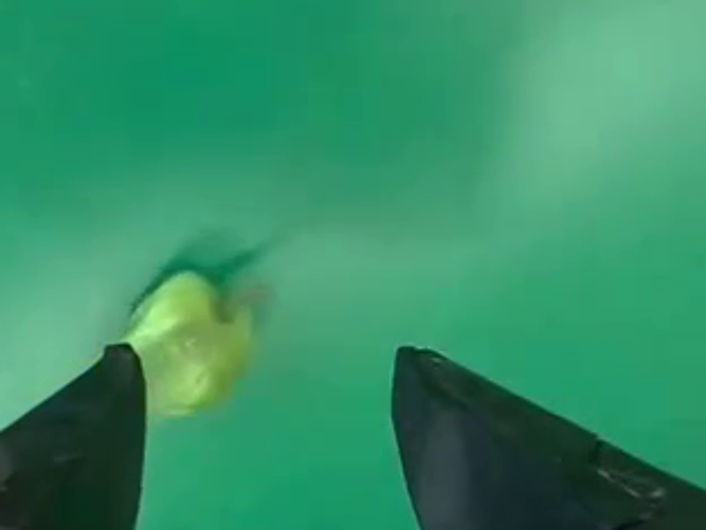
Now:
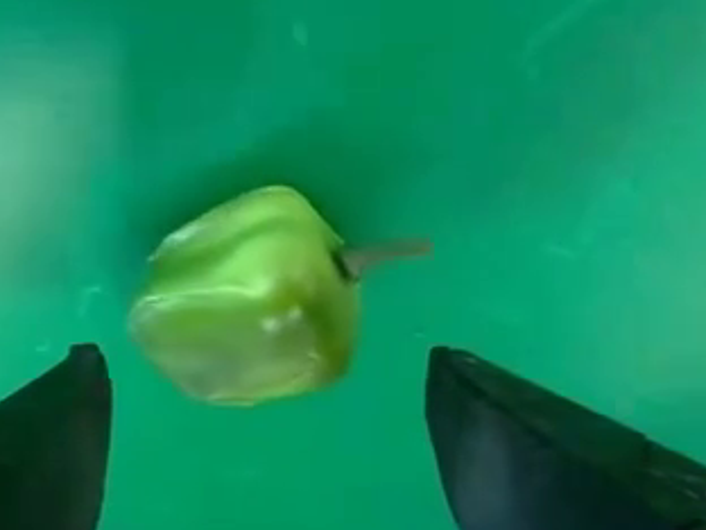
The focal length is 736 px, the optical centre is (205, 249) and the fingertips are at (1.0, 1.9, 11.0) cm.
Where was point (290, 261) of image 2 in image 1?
[182, 313]
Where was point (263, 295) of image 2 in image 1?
[167, 334]
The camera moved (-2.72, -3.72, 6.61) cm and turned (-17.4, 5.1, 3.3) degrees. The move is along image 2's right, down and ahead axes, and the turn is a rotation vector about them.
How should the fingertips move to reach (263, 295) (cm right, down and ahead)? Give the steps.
Match in image 1: (167, 334)
Lens distortion: small
Without the rotation = (167, 334) rotated by (17.4, -5.1, -3.3) degrees = (98, 112)
Shift in y = 112 − 295 = -183 px
Pixels from centre = 112 − 249 = -137 px
Depth = (focal length × move down − pixels from centre × move ahead) / shift = (736 × (-3.72) − (-137) × 6.61) / (-183) = (-2737.92 − (-905.57)) / (-183) = -1832.35 / (-183) = 10.0 cm
Right of the camera = (x − centre x) × depth / focal length = (263 − 205) × 10.0 / 736 = 0.8 cm
Down from the camera = (y − centre y) × depth / focal length = (295 − 249) × 10.0 / 736 = 0.6 cm
From the fingertips = (right, down, depth) − fingertips = (0.8, 0.6, 10.0) − (1.0, 1.9, 11.0) = (-0.2, -1.3, -1.0) cm
Is that point where the fingertips would close? maybe
